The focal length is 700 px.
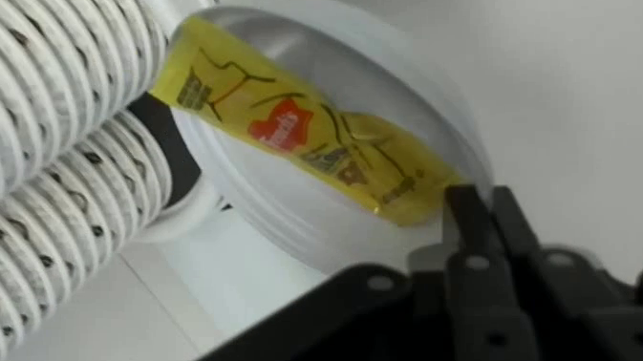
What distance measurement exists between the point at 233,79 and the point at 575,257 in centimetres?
8.0

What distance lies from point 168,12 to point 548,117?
0.16 metres

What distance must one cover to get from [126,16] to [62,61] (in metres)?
0.04

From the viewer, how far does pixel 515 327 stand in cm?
10.1

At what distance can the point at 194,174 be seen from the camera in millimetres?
376

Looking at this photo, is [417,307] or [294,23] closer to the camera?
[417,307]

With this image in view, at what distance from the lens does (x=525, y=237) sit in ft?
0.46

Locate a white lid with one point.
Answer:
[375, 71]

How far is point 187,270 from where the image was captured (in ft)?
1.58

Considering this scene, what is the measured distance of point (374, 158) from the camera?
16.4 cm

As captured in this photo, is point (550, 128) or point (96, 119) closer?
point (550, 128)

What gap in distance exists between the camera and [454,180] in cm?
17.1

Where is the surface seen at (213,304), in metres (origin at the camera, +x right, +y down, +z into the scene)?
(-0.074, 0.085, 0.492)

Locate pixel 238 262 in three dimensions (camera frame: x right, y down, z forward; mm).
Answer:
(-51, 51, 444)

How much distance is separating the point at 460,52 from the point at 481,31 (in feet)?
0.04

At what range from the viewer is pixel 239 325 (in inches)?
19.35

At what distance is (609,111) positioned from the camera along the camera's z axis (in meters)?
0.26

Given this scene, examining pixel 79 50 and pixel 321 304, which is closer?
pixel 321 304

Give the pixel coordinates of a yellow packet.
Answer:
(314,124)
